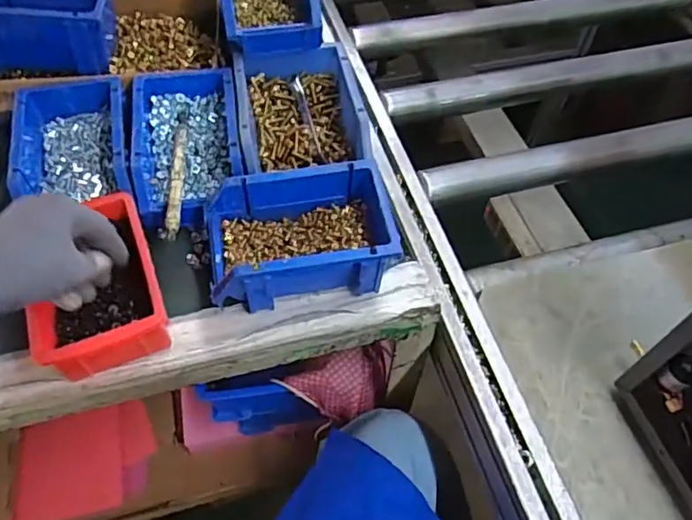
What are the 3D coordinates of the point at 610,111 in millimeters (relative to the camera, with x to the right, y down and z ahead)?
(701, -394, 1462)

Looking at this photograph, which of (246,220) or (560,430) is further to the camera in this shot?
(246,220)

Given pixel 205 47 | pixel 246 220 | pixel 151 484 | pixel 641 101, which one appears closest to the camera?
pixel 246 220

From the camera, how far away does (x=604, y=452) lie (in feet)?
1.50

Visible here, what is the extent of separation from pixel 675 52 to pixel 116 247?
0.80 meters

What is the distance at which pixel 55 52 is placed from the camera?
61.8cm

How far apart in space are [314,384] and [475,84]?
1.464 feet

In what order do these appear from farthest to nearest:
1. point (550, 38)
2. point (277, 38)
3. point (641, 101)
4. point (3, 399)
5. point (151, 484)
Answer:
point (641, 101) → point (550, 38) → point (151, 484) → point (277, 38) → point (3, 399)

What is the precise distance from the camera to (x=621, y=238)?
0.61 m

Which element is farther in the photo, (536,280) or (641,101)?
(641,101)

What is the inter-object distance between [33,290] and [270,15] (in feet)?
1.35

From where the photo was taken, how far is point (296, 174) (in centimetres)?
49.8

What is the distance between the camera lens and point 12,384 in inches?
17.35

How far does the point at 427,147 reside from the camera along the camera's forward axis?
1660mm

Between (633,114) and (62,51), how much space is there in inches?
53.26

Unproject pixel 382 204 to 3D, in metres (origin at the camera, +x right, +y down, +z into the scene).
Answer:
(0.031, -0.048, 0.475)

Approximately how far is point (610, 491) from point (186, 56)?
611mm

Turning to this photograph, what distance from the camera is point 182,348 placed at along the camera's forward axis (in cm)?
46.7

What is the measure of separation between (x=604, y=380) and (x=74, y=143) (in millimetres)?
561

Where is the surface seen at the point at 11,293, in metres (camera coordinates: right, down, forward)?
(-0.204, 0.020, 0.335)

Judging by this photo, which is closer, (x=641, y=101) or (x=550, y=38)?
(x=550, y=38)

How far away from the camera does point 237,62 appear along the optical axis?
0.58 m

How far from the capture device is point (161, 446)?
2.545 ft
